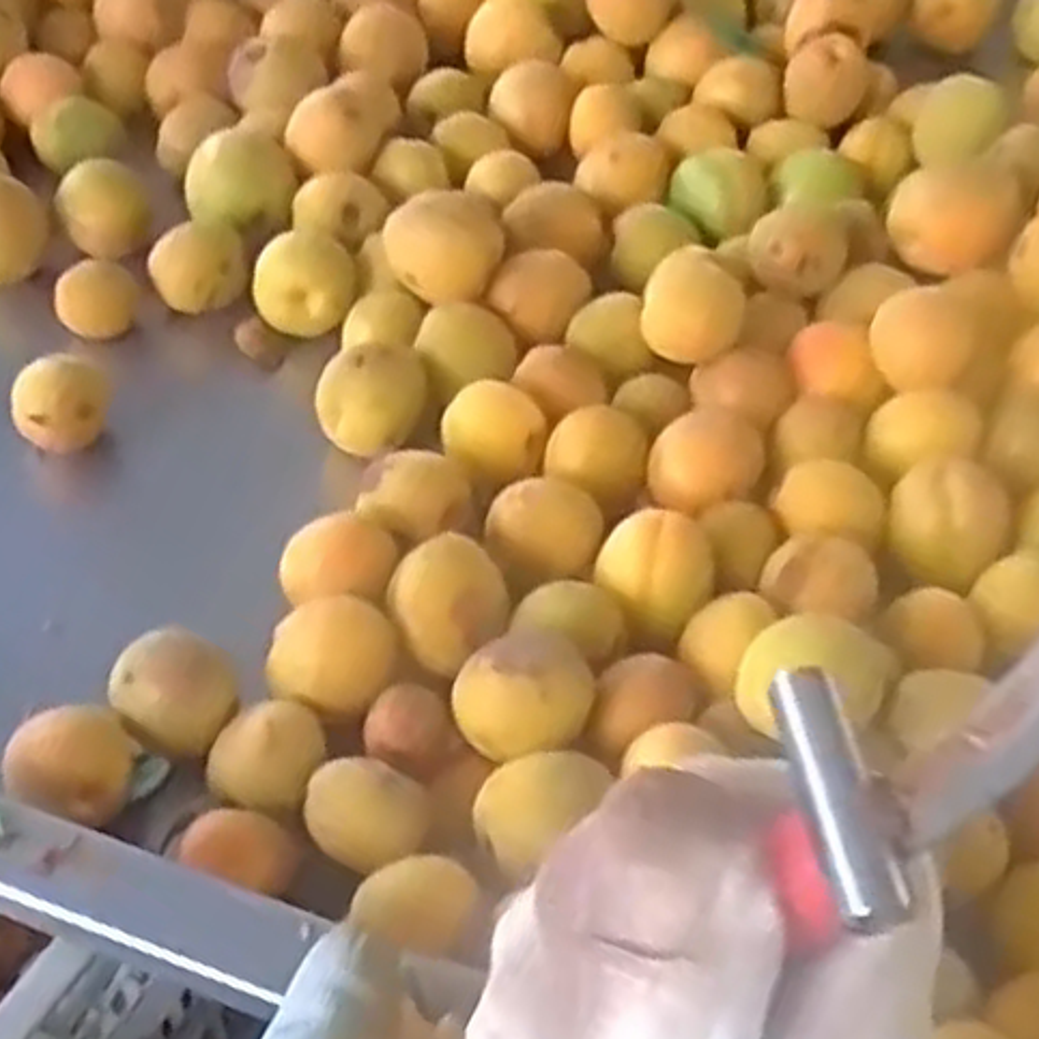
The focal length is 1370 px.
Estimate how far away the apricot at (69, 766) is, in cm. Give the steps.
Edges: (8, 740), (131, 782)
Real size ≈ 4.1 cm
Size in pixels = √((131 - 8)² + (782 - 740)²) = 130 px
Depth = focal length × real size / size in pixels = 1370 × 4.1 / 130 = 43.2 cm
